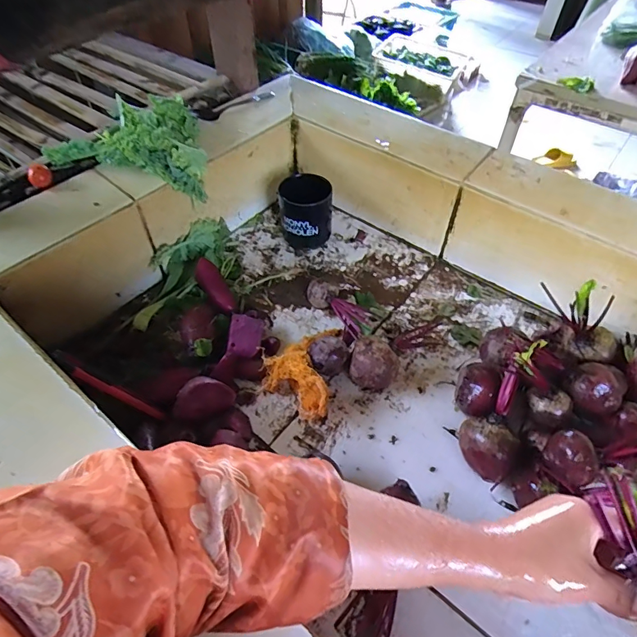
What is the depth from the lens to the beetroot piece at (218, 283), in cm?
61.2
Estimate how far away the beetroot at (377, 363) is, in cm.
52.7
